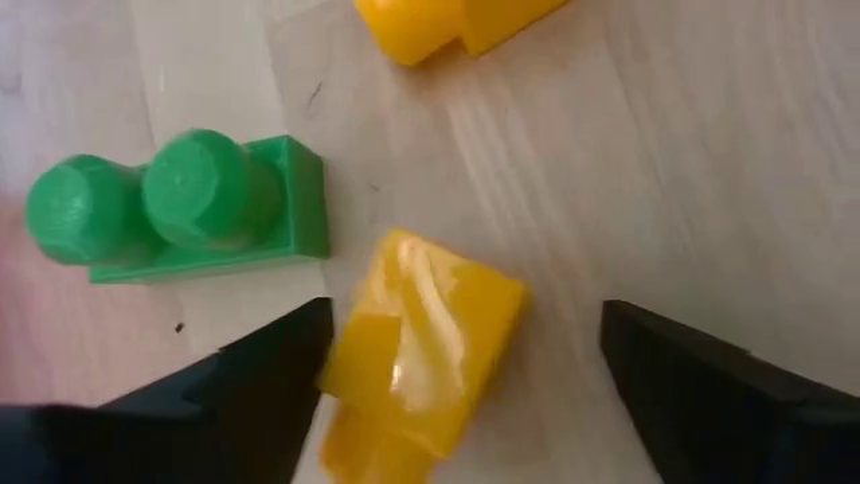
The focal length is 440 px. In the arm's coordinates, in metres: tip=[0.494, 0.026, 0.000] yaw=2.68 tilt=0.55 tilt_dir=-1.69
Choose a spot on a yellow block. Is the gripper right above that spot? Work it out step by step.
Yellow block: at (419, 352)
Going straight down, the gripper lands at: (473, 322)
Offset right in the image ≈ -0.006 m
Offset up in the image ≈ -0.005 m
Image right, in the arm's axes = (cos(yaw), sin(yaw)) = (cos(2.68), sin(2.68)) = (-0.895, 0.445)
Image up, in the arm's axes = (-sin(yaw), cos(yaw)) = (-0.445, -0.895)
Move = offset right · image right + offset up · image up = -0.006 · (-0.895, 0.445) + (-0.005) · (-0.445, -0.895) = (0.008, 0.002) m
Target = tip + move = (0.494, 0.026) + (0.008, 0.002) = (0.502, 0.028) m
Length of the move = √(0.008² + 0.002²) = 0.008 m
Lined up (within 0.02 m)? 0.008 < 0.02, so yes
